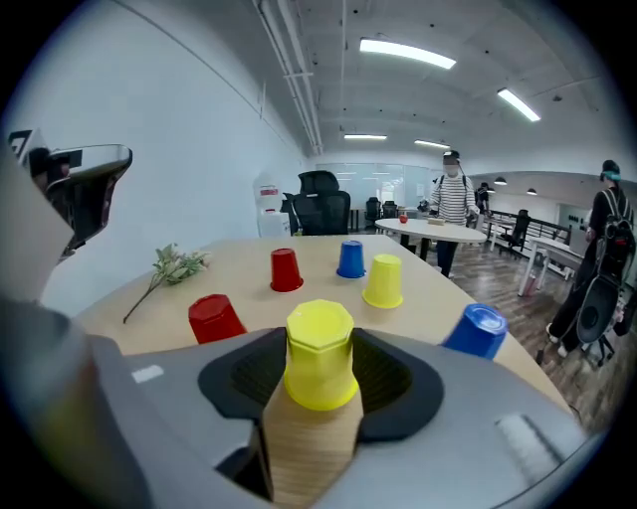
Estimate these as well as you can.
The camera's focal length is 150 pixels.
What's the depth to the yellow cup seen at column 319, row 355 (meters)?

Roughly 0.092 meters.

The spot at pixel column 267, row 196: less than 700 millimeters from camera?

No

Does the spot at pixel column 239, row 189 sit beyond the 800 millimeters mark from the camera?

Yes

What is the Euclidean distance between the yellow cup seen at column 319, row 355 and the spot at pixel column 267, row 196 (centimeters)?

That's roughly 171.2 centimeters.

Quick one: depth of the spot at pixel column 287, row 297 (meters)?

The camera is 0.280 meters from the spot at pixel column 287, row 297.

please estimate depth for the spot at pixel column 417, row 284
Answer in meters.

Estimated at 0.293 meters.

